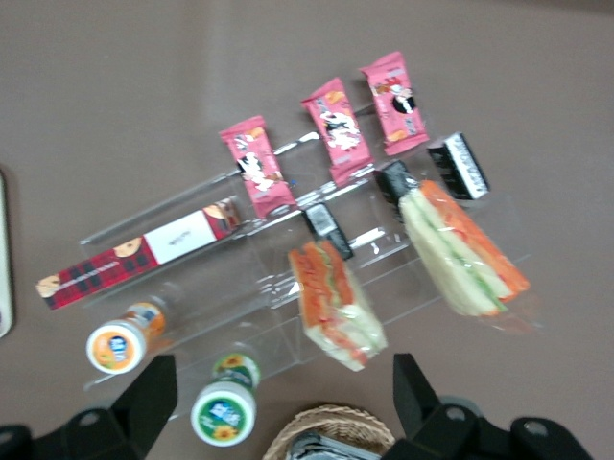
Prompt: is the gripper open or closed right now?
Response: it's open

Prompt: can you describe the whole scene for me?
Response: a clear plastic tray with compartments sits on a plain grey-brown surface, with packaged food and small bottles on and around it. there are three pink packets along the top, a long red and black checked package on the left, two wrapped sandwiches on the right and a few small black packages. the two bottles with white caps are near the lower left.

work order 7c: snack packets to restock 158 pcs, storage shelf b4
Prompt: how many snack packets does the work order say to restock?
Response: the work order says to restock 158 pcs.

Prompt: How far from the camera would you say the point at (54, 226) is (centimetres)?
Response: About 53.9 centimetres.

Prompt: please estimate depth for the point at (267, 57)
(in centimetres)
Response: 52.1 centimetres.

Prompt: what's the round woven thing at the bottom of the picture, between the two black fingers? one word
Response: basket

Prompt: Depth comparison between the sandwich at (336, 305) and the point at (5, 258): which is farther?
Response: It's the point at (5, 258).

